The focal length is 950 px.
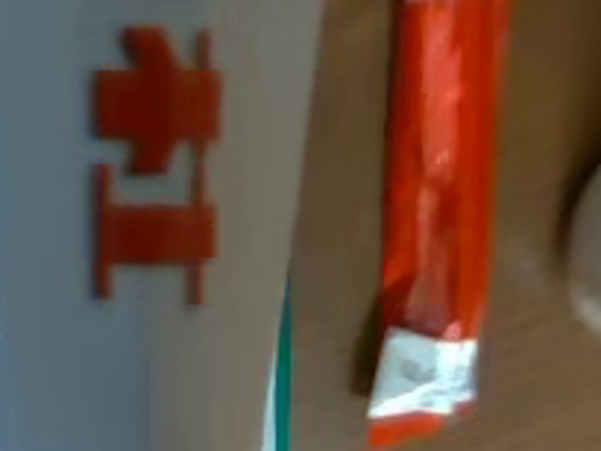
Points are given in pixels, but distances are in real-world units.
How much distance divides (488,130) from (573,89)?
38 mm

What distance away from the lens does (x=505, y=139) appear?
0.838 feet

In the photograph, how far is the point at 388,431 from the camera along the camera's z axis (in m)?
0.259

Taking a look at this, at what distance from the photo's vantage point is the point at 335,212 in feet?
0.814

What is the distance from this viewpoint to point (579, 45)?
0.834 feet

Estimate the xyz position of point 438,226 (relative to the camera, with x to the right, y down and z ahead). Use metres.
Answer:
(0.030, 0.001, 0.232)

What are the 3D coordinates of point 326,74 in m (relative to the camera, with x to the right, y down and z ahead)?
(0.005, -0.036, 0.238)

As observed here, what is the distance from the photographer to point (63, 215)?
0.175 feet

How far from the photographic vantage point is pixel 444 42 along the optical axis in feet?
0.723

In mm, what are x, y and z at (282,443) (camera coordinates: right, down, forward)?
(-5, 59, 259)

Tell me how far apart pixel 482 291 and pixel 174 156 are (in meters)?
0.191

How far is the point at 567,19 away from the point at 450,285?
71mm

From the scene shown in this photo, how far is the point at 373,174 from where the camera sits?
0.814 feet

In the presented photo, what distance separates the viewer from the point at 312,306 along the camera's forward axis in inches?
9.98

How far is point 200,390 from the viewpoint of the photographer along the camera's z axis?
57mm

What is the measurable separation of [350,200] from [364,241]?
0.012 m

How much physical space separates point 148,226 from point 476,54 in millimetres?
179
